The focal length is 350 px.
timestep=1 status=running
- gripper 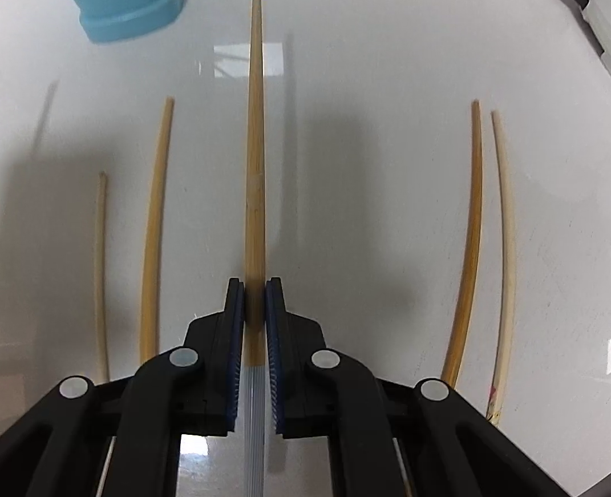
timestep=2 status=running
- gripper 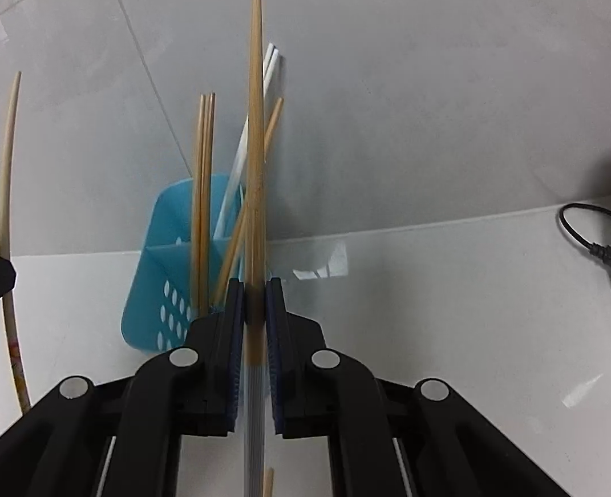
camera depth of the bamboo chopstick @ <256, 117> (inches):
5
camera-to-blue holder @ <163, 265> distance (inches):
11
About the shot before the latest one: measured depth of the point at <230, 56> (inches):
7
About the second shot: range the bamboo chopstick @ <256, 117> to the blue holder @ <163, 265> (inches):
7
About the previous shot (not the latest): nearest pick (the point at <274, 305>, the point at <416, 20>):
point at <274, 305>
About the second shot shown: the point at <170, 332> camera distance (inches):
11
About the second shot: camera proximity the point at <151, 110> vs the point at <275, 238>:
point at <151, 110>
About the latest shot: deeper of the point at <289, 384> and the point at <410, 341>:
point at <410, 341>
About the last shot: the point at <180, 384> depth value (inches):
3
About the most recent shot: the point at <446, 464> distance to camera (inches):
2
